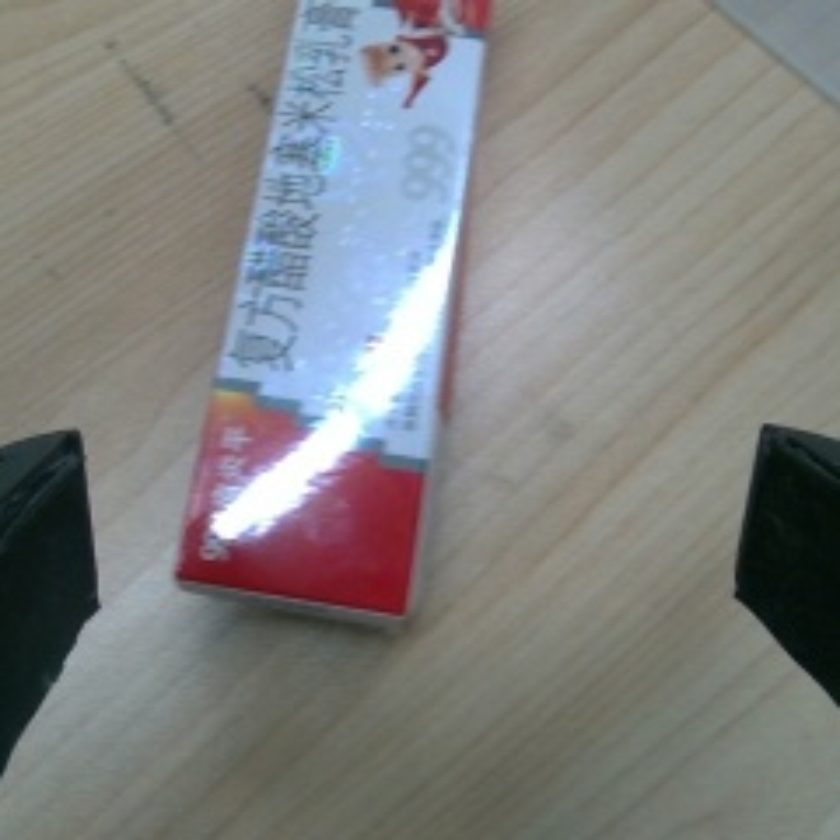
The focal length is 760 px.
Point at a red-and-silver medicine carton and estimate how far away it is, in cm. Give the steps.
Pixel: (313, 481)
Endpoints: (239, 277), (453, 315)
Size in pixels = √((453 − 239)² + (315 − 277)²) = 217 px
True size ≈ 3.9 cm
Depth = focal length × true size ÷ size in pixels = 760 × 3.9 ÷ 217 = 13.7 cm
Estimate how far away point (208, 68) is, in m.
0.18
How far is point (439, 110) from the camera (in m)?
0.15
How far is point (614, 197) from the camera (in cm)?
16.7
